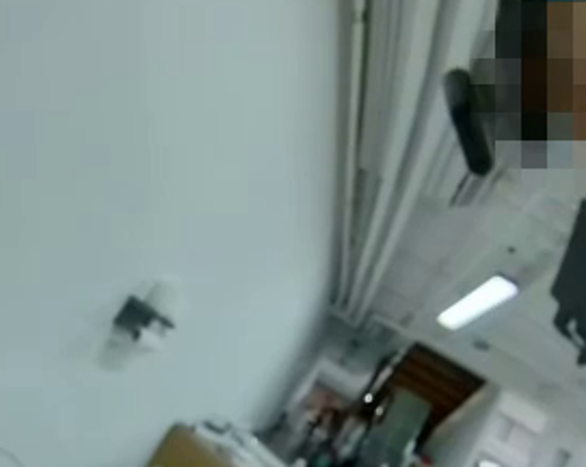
Depth comparison of the surface at (143, 321) and the surface at (238, 271): the farther is the surface at (238, 271).
As far as I can tell, the surface at (174, 115) is 2.4 feet from the camera.
The distance between the camera and the surface at (334, 271) comes out to 10.9 feet.
